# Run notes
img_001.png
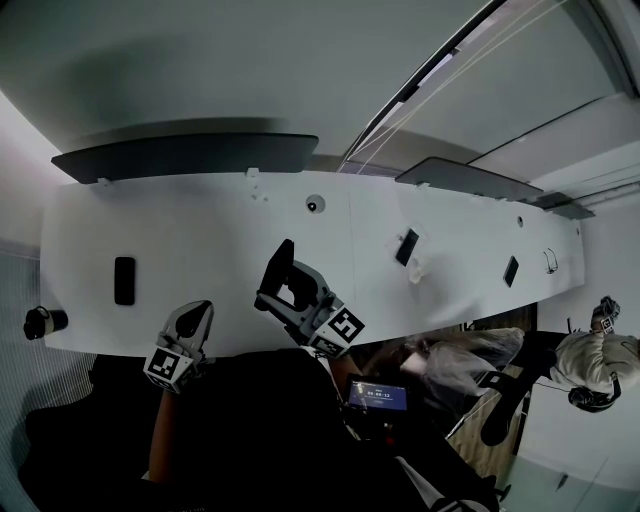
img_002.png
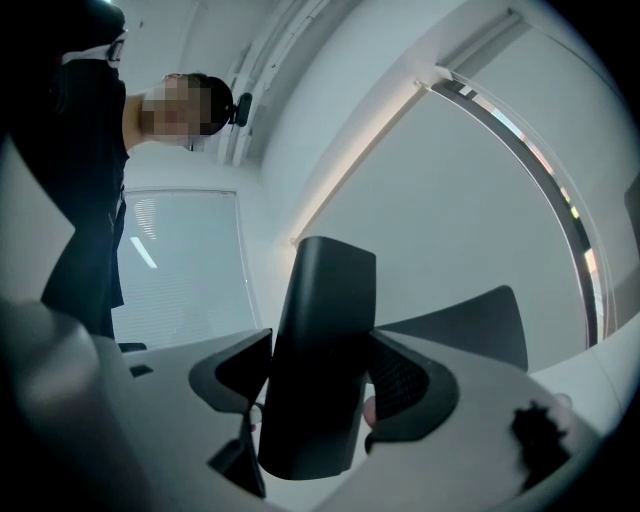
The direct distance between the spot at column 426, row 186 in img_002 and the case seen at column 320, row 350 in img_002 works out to 61.6cm.
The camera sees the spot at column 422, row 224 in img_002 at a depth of 48.8cm.
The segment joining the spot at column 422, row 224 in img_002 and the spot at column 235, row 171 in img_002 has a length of 173.0cm.
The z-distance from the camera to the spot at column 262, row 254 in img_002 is 110.6cm.
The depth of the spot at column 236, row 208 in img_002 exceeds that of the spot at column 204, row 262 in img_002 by 30.3cm.
